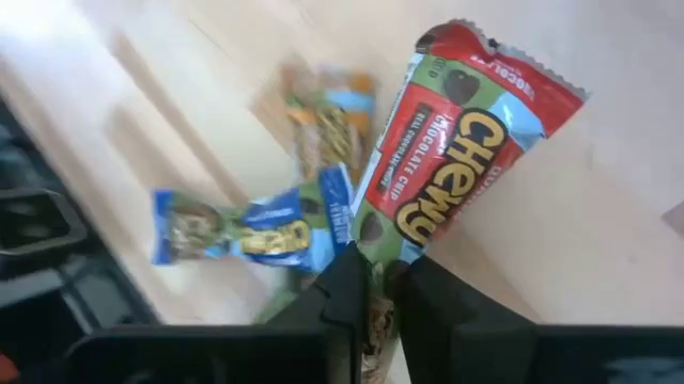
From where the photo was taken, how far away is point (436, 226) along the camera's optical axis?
3.15 inches

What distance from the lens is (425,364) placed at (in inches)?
2.85

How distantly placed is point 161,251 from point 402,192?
0.157m

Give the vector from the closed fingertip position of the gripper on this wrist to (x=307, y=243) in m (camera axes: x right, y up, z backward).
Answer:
(-0.024, 0.000, -0.020)

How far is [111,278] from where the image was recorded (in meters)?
0.227

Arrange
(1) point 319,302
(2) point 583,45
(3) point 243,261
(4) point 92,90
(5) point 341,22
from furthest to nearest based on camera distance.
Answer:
(4) point 92,90 > (3) point 243,261 > (5) point 341,22 > (2) point 583,45 > (1) point 319,302

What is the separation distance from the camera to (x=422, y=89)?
73 millimetres

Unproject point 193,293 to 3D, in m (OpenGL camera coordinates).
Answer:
(-0.088, -0.059, -0.205)

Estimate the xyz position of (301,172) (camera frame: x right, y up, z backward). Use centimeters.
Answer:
(-1.7, 0.9, -14.2)

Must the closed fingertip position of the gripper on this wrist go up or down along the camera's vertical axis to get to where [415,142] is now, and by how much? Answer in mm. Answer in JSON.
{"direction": "up", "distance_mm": 30}

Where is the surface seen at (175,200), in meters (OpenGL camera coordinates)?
(-0.088, -0.003, -0.183)

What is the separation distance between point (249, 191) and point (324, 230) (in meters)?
0.071

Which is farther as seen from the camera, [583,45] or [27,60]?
[27,60]

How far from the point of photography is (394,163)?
0.080 m

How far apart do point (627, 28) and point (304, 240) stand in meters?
0.134

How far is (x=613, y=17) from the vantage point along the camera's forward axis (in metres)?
0.118

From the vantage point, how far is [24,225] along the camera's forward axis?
20.2 centimetres

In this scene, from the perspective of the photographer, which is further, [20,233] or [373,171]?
[20,233]

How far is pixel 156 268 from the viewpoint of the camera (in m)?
0.214

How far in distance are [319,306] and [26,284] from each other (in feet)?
0.835

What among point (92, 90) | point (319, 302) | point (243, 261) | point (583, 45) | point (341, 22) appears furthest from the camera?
point (92, 90)

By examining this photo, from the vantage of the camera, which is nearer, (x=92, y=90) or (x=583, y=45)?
(x=583, y=45)

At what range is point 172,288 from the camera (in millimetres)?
211

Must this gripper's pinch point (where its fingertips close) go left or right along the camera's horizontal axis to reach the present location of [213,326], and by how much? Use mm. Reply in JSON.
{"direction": "left", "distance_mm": 24}

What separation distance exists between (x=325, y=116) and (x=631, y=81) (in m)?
0.108

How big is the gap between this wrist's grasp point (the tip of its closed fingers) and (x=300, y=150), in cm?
5.5

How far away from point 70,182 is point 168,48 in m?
0.125
